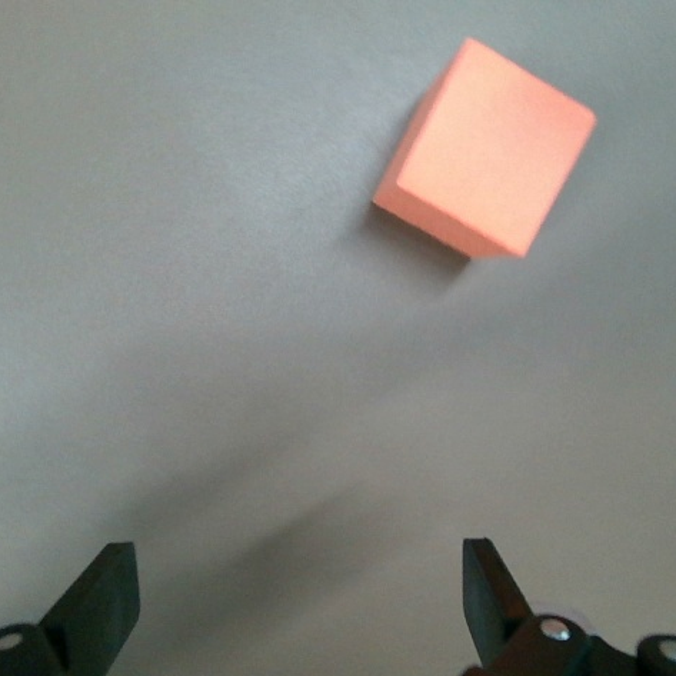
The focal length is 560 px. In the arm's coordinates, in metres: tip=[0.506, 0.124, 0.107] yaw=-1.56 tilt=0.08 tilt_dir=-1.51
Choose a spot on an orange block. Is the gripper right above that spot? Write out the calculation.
Orange block: pixel (492, 146)
Where the gripper would land: (295, 440)
Gap right in the image ~ 0.076 m
Gap up in the image ~ 0.128 m
Image right, in the arm's axes = (cos(yaw), sin(yaw)) = (cos(-1.56), sin(-1.56)) = (0.011, -1.000)
Image up, in the arm's axes = (-sin(yaw), cos(yaw)) = (1.000, 0.011)
Move = gap right * image right + gap up * image up = 0.076 * (0.011, -1.000) + 0.128 * (1.000, 0.011) = (0.129, -0.075) m
Goal = tip + move = (0.506, 0.124) + (0.129, -0.075) = (0.635, 0.049) m
Length of the move = sqrt(0.129**2 + (-0.075)**2) = 0.149 m
Lined up (within 0.02 m)? 0.149 >= 0.02, so no
